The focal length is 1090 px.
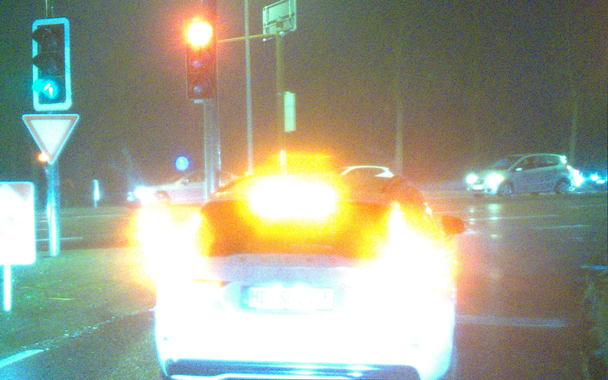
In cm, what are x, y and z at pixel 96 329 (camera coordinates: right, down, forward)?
(-187, 130, 991)

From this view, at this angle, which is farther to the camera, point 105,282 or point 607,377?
point 105,282

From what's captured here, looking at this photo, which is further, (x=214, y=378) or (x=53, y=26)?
(x=53, y=26)

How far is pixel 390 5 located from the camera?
52268 mm

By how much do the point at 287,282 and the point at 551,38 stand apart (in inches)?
2093

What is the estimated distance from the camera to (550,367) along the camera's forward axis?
8.25 metres

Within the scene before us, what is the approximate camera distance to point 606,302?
1072cm

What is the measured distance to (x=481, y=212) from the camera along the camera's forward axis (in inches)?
1144

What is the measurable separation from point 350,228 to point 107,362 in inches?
127

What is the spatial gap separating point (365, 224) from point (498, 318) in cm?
517

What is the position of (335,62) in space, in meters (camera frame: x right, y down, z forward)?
(2.00, -7.29, 64.22)

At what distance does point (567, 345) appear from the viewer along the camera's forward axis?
9.20m

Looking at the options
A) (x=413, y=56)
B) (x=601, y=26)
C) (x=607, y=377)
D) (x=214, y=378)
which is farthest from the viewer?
(x=601, y=26)

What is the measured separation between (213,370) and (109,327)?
14.3 feet

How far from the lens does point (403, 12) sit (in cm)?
5102

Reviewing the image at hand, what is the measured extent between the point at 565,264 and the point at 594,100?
43827 mm

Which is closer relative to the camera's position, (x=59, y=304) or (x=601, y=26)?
(x=59, y=304)

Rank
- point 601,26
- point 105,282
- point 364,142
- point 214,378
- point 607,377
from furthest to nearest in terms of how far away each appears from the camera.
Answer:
point 364,142 → point 601,26 → point 105,282 → point 607,377 → point 214,378

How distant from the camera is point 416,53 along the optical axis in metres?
51.1

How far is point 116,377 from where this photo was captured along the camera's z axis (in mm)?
7881

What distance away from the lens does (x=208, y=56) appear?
1477 inches

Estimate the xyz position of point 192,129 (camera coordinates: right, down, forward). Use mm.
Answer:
(-5157, -2633, 51123)

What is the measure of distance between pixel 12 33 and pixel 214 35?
2689cm
